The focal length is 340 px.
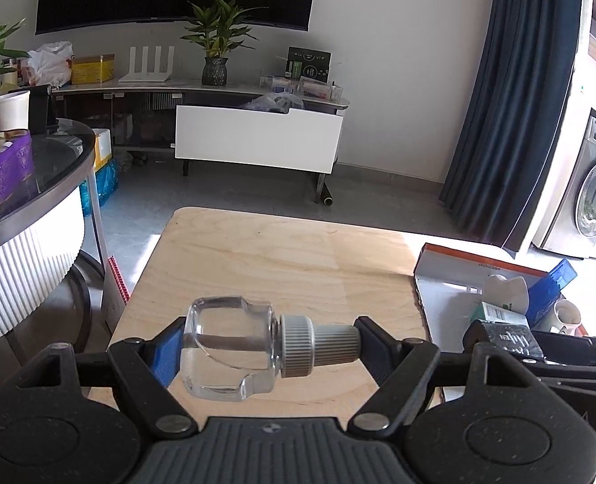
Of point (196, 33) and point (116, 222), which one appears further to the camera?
point (196, 33)

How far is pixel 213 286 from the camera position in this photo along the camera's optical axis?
34.0cm

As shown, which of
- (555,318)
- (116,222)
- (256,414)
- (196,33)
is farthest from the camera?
(196,33)

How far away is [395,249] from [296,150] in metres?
0.810

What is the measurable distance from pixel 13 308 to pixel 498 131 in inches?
65.37

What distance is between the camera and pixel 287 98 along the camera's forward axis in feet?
3.768

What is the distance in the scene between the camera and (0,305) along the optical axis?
33.8 cm

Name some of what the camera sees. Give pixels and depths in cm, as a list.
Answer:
- grey ribbed cap (297, 346): 11.9 cm
- wooden table (276, 263): 39.2 cm
- round dark side table (24, 210): 30.4 cm
- plant (222, 44): 114.2 cm

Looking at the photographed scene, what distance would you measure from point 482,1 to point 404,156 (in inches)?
38.95

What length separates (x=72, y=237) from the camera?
517 mm

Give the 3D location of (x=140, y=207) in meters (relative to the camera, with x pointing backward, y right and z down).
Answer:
(-1.169, -0.596, -0.136)

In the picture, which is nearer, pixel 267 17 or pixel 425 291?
pixel 425 291

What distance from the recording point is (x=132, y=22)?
1160mm

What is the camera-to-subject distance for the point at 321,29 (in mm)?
1300

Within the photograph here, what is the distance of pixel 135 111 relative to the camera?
120.0 centimetres

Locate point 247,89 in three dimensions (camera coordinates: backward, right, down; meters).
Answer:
(-1.227, -0.191, -0.610)

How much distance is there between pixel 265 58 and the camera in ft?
4.464

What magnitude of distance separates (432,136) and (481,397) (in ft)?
5.832
